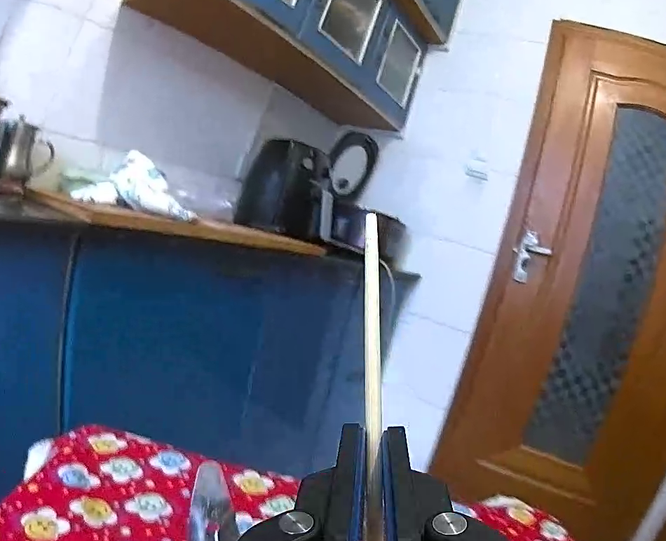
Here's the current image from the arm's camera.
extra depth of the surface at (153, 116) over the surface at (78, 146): 16.0 cm.
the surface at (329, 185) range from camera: 127.3 cm.
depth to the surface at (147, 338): 68.6 cm.
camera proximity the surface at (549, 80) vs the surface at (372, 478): The surface at (372, 478).
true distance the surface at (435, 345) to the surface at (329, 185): 69.7 cm.
